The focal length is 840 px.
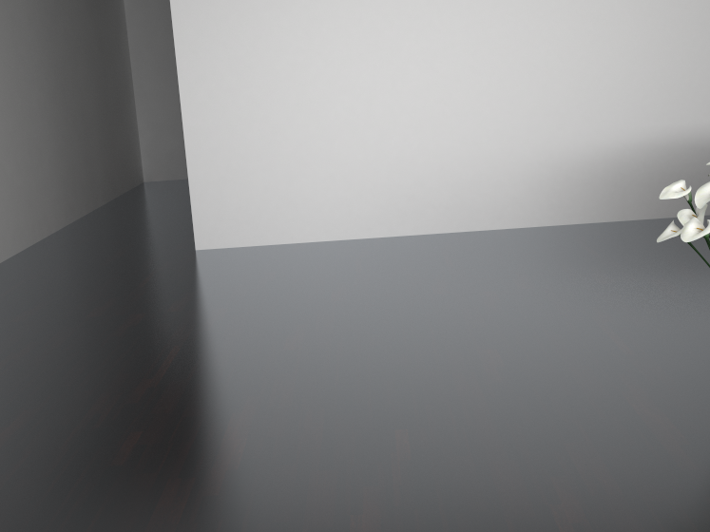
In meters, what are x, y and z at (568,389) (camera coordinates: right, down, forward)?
(0.77, 0.44, 3.08)

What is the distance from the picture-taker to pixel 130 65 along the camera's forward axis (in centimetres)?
940

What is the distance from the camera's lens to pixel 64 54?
7.29 metres

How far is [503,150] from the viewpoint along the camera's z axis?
565 centimetres

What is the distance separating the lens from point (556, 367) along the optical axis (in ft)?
10.8

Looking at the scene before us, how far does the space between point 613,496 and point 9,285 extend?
13.3 ft

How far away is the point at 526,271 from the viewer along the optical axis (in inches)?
184

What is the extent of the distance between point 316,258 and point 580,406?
264 centimetres

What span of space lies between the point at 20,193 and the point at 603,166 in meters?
4.26

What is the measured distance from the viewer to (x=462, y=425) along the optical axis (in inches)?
112

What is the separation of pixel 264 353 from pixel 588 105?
3.10 metres

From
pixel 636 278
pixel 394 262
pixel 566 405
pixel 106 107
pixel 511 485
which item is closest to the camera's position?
pixel 511 485

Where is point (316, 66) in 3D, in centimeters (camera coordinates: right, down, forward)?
(-25, -134, 552)

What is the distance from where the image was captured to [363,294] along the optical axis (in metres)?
4.46

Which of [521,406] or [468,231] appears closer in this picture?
[521,406]

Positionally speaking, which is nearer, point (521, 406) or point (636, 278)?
point (521, 406)

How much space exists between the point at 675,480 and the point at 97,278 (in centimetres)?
378

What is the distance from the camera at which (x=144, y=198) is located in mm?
8477

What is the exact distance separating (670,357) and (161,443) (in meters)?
1.93

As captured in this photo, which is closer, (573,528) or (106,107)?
(573,528)

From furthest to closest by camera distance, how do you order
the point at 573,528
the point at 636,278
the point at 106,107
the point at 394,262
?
the point at 106,107 → the point at 394,262 → the point at 636,278 → the point at 573,528

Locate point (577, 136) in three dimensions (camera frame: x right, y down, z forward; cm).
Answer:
(150, -87, 563)

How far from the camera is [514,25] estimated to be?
5.45 metres
